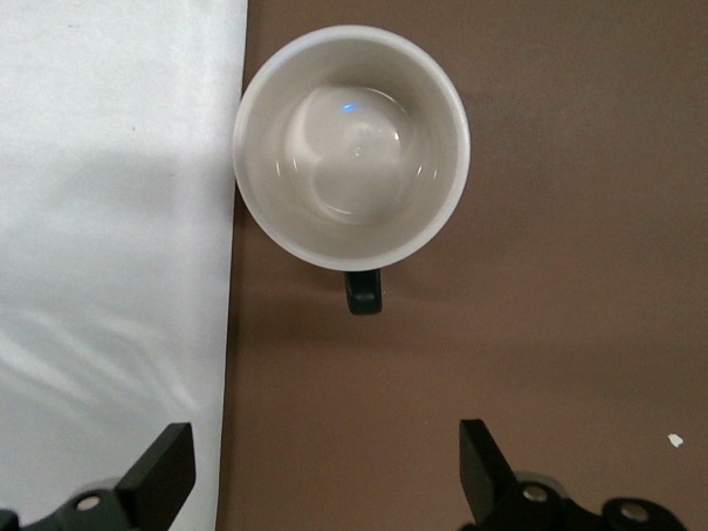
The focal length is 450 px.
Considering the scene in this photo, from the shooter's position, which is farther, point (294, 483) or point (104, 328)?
point (294, 483)

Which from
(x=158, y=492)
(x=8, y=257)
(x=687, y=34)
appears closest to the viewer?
(x=158, y=492)

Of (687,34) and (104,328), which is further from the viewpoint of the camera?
(104,328)

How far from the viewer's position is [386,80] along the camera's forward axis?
22.8 centimetres

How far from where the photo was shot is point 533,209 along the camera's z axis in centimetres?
26.6

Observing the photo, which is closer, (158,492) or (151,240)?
(158,492)

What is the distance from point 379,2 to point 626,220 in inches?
7.43

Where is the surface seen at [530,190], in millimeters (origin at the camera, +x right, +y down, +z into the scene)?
(103, -44, 263)

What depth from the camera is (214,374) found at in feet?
0.991

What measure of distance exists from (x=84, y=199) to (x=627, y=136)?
0.324 m

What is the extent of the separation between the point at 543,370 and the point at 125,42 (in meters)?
0.320

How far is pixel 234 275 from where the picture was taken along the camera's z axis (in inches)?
11.25

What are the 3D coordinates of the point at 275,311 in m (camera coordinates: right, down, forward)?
(-0.050, 0.030, 0.290)

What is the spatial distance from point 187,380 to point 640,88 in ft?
1.074

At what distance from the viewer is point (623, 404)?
11.54 inches

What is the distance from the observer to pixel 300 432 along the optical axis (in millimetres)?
311

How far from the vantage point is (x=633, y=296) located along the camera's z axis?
275mm

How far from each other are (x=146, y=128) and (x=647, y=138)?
0.289 meters

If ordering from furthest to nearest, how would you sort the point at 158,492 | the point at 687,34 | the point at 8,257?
1. the point at 8,257
2. the point at 687,34
3. the point at 158,492

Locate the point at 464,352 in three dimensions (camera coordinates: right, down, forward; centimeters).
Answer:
(7.1, 5.6, 29.0)

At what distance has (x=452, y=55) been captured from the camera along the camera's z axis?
24.8 centimetres

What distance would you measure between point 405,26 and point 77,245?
0.238 meters

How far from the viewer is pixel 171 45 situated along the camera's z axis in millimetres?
254
